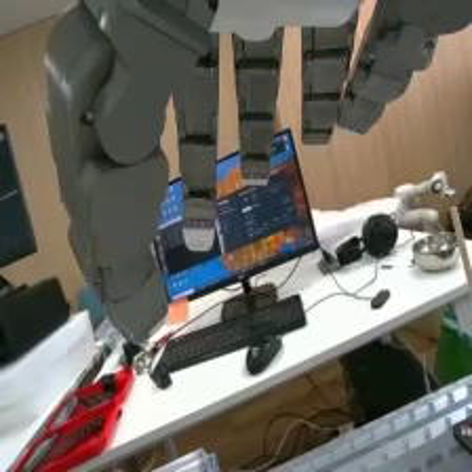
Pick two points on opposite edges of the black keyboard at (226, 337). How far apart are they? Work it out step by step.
Physical span ≈ 43.6 cm
Opposite edges: (155, 368), (300, 305)
Span in the image = √((300 − 155)² + (368 − 305)²) = 158 px
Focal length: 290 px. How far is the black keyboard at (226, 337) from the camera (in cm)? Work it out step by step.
Distance from the camera = focal length × physical span ÷ span in the image = 290 × 43.6 ÷ 158 = 80.0 cm
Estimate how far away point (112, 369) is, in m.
0.970
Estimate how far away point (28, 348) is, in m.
0.923
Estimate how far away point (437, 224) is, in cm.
248.9
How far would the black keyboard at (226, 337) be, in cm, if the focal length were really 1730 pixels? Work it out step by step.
Distance from the camera = focal length × physical span ÷ span in the image = 1730 × 43.6 ÷ 158 = 477.4 cm
